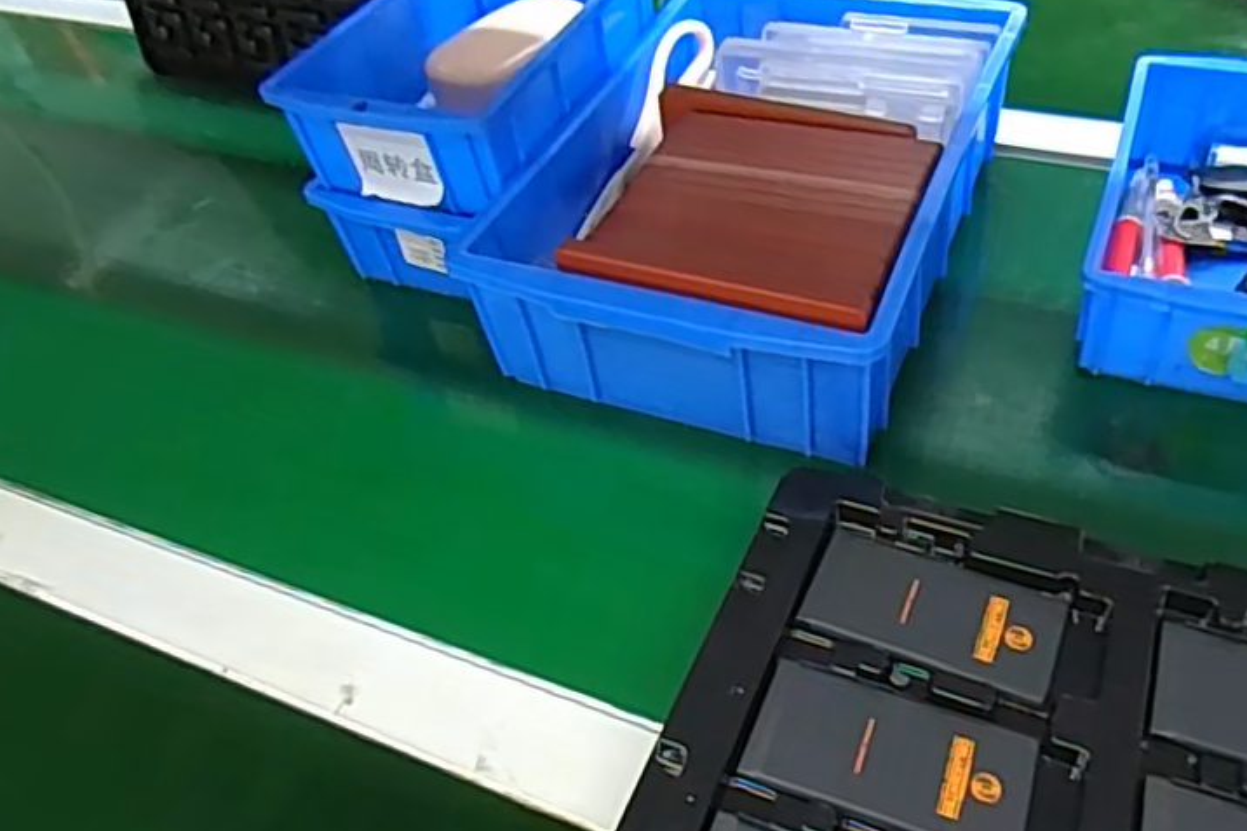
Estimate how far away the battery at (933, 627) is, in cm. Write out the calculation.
Edge pixels: (813, 576), (1059, 655)
True size ≈ 9.4 cm
Size in the image = √((1059 - 813)² + (655 - 576)²) = 258 px
Focal length ≈ 990 px
Depth = focal length · true size / size in the image = 990 · 9.4 / 258 = 36.1 cm
